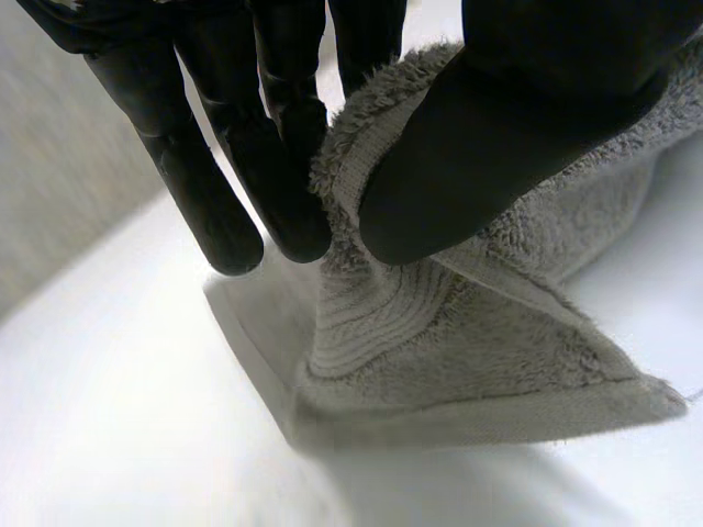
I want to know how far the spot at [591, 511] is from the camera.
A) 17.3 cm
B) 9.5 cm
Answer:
A
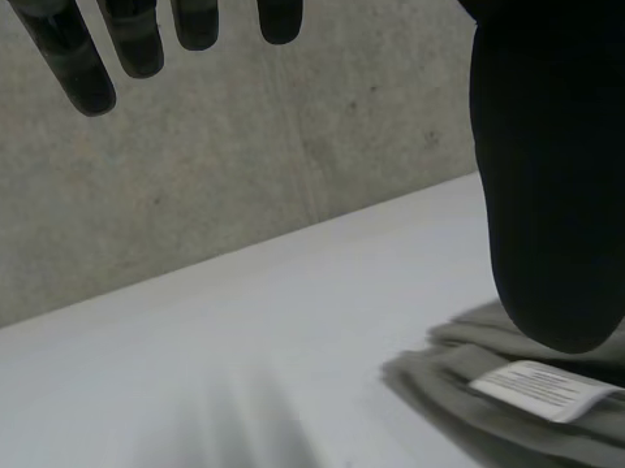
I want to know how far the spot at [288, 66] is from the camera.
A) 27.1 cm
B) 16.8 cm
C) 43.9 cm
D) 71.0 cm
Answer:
D
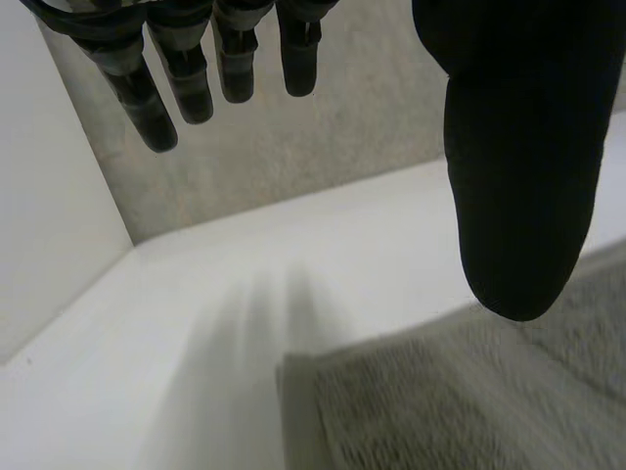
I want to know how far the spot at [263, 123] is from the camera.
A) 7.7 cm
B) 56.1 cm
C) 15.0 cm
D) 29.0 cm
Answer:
B
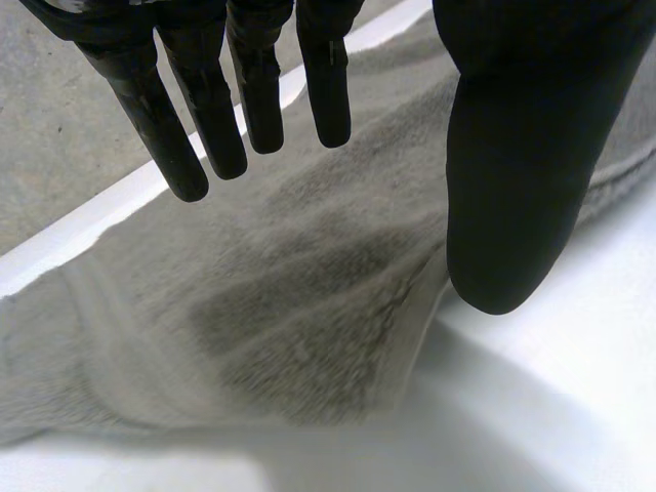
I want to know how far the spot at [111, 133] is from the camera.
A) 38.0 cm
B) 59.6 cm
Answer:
B
